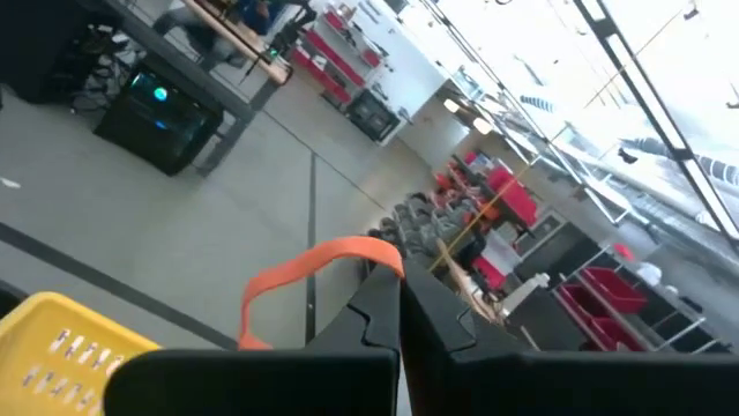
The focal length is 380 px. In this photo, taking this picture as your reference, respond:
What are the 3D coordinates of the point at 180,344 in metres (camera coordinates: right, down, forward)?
(-0.710, 0.513, 1.418)

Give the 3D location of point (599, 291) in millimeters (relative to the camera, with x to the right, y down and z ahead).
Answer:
(2555, 890, 4061)

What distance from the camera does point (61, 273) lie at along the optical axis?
4.230 feet

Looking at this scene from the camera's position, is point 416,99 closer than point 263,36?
No

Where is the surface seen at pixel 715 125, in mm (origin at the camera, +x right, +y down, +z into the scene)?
(2861, -697, 3038)

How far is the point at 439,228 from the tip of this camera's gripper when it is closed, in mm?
2537

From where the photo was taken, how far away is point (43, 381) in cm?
18.0

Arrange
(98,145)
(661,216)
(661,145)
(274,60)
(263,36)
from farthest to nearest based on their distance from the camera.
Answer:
(661,216)
(661,145)
(263,36)
(274,60)
(98,145)

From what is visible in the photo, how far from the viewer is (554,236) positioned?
14.438ft

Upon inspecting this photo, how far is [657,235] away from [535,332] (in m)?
3.202

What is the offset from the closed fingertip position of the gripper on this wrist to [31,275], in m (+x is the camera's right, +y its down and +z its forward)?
(-1.104, 0.194, 1.100)

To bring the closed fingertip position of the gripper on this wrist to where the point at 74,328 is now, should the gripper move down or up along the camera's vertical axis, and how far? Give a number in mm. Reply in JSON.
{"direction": "down", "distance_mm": 39}

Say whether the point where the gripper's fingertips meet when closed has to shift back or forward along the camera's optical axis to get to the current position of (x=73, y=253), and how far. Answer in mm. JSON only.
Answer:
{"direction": "forward", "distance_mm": 1269}

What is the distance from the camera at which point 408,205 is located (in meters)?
3.176

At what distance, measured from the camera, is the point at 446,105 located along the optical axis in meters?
4.501

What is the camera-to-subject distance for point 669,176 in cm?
377.3

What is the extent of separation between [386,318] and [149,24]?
2.618 metres

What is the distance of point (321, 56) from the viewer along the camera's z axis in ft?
14.685

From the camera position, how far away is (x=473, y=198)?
2624 mm

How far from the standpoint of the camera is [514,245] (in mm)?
2556

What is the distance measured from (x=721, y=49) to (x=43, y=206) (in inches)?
158.77

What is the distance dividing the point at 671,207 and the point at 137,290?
15.551ft

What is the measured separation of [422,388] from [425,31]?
476.8 centimetres

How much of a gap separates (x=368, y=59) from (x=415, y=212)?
233.4 centimetres

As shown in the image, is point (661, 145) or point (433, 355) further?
point (661, 145)

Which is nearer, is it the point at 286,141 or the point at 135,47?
the point at 135,47

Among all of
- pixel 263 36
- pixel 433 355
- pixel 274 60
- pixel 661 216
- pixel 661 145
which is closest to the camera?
pixel 433 355
